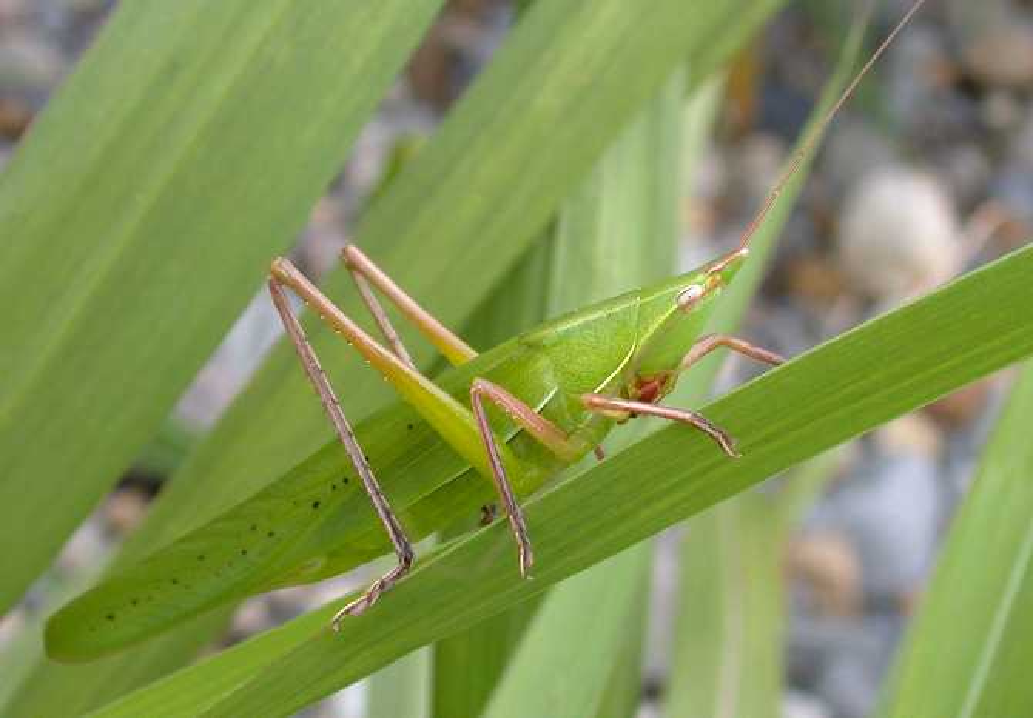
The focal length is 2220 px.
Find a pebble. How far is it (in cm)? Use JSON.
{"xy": [898, 234], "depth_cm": 21.3}
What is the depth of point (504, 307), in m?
0.082
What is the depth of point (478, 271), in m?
0.076
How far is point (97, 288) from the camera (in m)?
0.069
